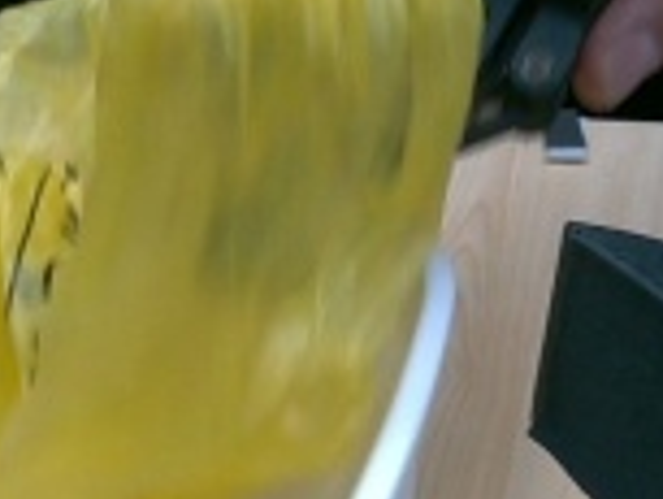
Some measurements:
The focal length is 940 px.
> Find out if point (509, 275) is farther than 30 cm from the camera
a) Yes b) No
a
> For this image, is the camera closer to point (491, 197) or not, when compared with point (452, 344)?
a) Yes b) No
b
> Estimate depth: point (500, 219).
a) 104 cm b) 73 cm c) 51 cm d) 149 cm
c
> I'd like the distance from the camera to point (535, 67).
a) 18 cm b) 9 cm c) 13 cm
a
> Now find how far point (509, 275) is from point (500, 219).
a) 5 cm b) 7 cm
a
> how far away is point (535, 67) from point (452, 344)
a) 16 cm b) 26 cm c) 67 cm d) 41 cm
b
